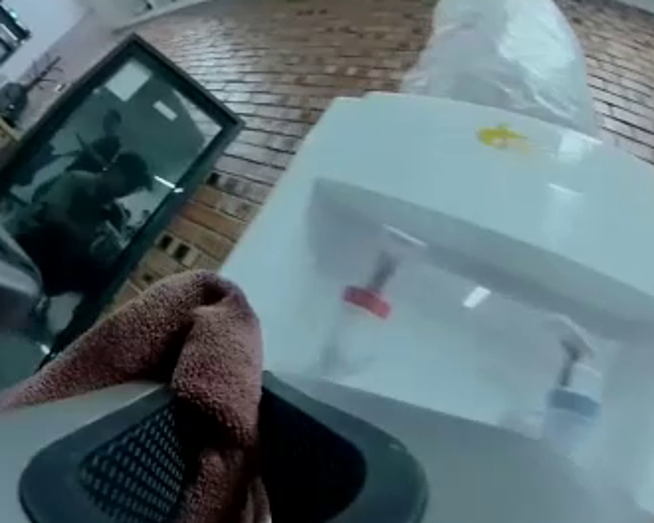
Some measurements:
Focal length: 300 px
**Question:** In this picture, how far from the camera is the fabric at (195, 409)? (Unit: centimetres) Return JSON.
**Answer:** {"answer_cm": 6.3}

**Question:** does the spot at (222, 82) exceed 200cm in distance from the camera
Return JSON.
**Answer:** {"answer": false}

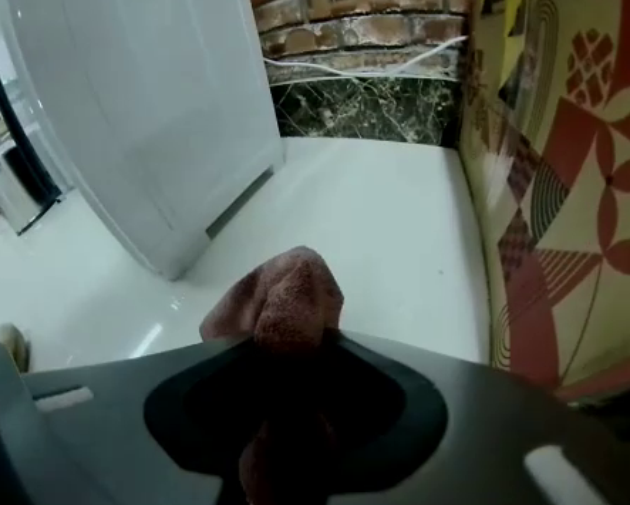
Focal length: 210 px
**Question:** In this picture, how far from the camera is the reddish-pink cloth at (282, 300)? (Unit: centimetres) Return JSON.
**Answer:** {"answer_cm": 7.2}

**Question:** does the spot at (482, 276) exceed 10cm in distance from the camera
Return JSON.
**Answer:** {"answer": true}

